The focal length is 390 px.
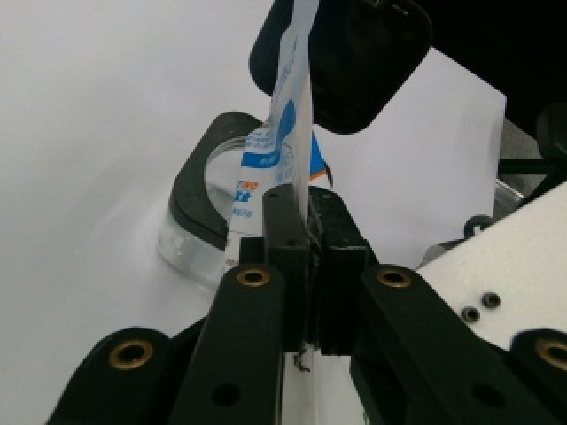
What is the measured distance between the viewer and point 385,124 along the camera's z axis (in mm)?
376

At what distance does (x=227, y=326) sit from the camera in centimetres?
6.2

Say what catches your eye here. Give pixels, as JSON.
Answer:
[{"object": "clear round container", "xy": [190, 232]}]

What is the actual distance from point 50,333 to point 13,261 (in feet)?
0.15

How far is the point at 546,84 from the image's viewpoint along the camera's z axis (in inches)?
28.46

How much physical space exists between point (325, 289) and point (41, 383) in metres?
0.19

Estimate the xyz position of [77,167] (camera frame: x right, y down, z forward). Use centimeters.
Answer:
(-13.6, -3.0, 24.4)

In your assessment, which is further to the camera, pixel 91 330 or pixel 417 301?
pixel 91 330

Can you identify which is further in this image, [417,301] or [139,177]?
[139,177]

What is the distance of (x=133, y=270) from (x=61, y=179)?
0.08 metres

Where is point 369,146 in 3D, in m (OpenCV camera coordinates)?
(0.078, -0.061, 0.356)

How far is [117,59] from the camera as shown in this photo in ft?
0.96

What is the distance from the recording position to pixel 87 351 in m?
0.20

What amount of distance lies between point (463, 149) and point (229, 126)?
294mm

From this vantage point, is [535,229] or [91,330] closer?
[535,229]

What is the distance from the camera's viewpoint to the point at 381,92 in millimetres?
191

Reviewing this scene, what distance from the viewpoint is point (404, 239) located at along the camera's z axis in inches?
12.81

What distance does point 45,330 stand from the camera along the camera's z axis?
201mm
